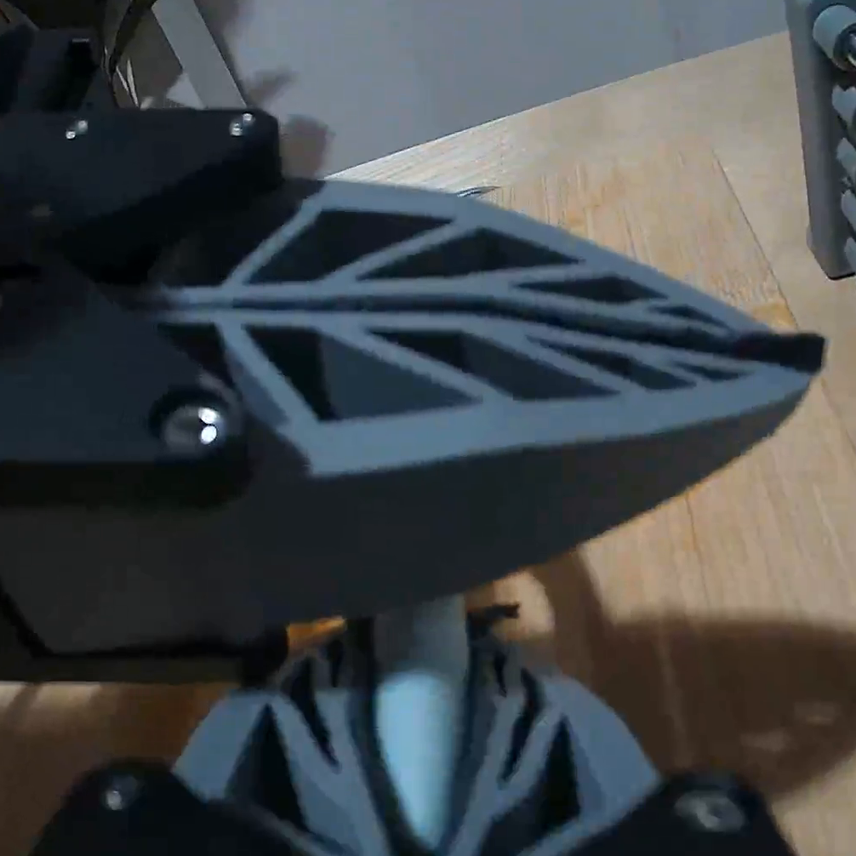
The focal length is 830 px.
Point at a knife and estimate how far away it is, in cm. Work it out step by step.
Pixel: (412, 725)
Opposite edges: (372, 722), (467, 723)
Size in the image = sqrt((467 - 372)^2 + (723 - 722)^2) = 95 px
Physical size: about 1.0 cm
Depth = focal length * physical size / size in the image = 830 * 1.0 / 95 = 8.7 cm
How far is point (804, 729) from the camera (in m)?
0.14
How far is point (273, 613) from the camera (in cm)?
8.1
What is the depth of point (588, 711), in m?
0.09
